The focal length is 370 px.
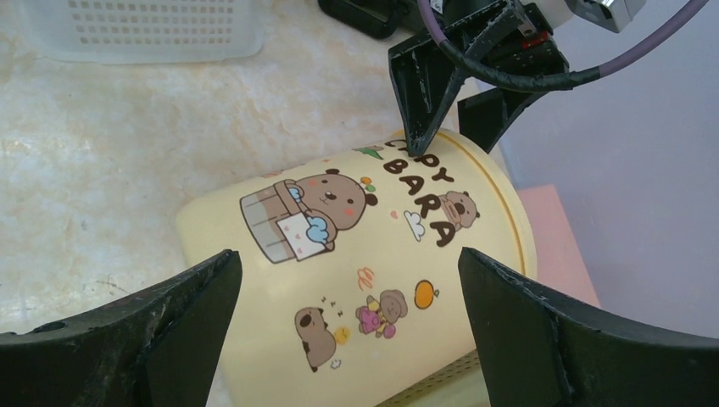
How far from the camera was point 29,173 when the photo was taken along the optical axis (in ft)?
1.165

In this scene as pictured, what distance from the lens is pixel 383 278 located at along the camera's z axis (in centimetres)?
24.4

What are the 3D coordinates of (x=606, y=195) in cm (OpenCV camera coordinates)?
(37.5, -1.6, 55.2)

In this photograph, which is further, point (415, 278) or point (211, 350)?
point (415, 278)

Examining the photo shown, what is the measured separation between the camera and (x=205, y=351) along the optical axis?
113 mm

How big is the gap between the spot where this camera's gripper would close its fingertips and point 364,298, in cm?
9.7

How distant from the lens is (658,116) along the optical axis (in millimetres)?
483

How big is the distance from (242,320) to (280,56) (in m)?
0.422

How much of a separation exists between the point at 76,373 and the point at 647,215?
63.7 centimetres

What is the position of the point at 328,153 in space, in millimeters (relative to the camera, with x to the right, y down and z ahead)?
(-43, -72, 509)

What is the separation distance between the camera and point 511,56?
0.296 meters

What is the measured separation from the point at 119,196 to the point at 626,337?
0.440m

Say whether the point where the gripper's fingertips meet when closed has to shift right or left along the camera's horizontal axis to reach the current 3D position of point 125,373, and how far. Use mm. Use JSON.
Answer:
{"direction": "left", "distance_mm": 44}

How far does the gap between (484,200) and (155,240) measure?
332 mm

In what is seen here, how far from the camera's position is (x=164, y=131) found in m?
0.423

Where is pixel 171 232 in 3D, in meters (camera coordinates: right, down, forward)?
(-0.204, 0.029, 0.395)

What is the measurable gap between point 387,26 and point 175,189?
0.419m

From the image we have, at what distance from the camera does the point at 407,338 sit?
24.6 cm

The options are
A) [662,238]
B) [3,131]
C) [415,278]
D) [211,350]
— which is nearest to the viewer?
[211,350]

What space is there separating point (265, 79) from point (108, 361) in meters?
0.483

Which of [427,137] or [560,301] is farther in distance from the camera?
[427,137]

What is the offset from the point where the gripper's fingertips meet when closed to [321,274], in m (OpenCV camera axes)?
(-0.020, 0.023, 0.082)

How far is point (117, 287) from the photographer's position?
0.359 m

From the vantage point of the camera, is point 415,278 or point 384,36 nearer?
point 415,278

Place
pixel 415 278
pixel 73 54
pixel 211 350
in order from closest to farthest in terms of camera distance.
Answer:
1. pixel 211 350
2. pixel 415 278
3. pixel 73 54

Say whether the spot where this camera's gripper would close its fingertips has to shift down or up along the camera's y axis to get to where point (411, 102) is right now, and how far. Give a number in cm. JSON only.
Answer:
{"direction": "up", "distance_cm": 10.2}

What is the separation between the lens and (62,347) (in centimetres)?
5.8
